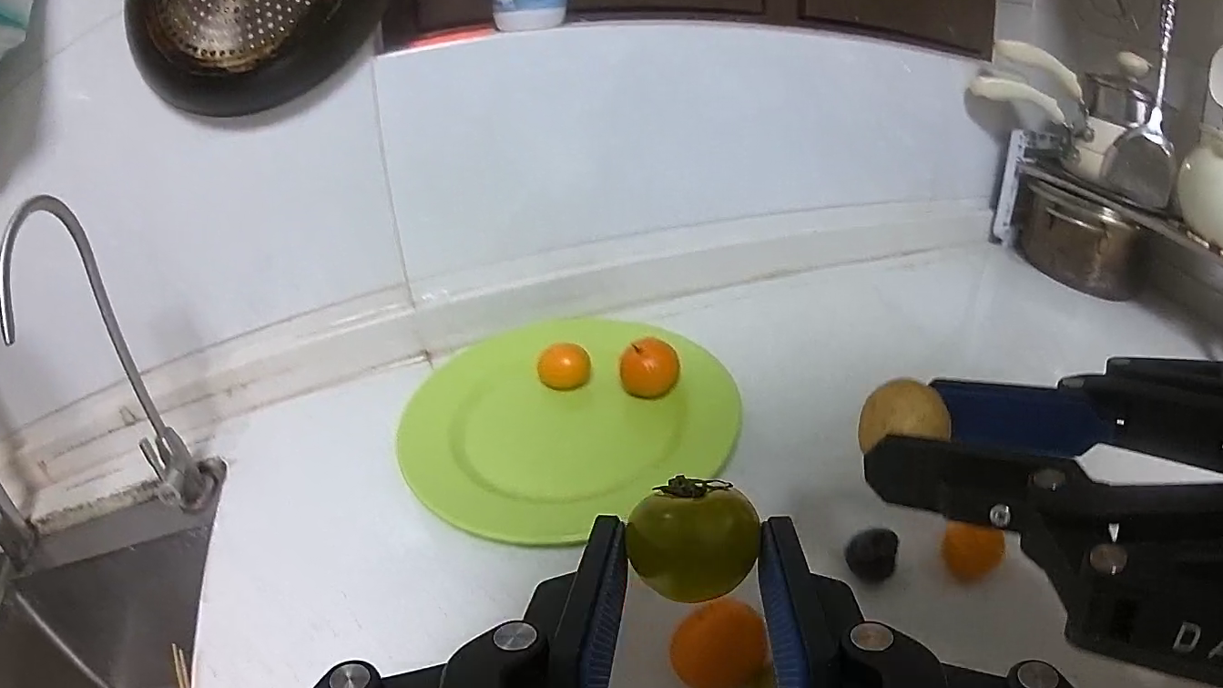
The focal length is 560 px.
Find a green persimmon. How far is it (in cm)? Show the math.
Position in the image: (693, 542)
Edges: (626, 539), (759, 539)
Size in pixels = 759 - 626 = 133 px
True size ≈ 2.9 cm
Depth = focal length · true size / size in pixels = 560 · 2.9 / 133 = 12.2 cm
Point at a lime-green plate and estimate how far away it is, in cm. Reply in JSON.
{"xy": [515, 463], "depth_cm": 32.3}
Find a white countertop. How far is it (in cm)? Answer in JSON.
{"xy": [333, 591], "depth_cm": 24.1}
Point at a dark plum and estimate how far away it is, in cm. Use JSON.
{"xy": [871, 552], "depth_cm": 25.1}
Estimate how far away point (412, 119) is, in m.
0.339
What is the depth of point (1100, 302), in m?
0.555
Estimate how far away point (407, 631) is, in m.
0.228
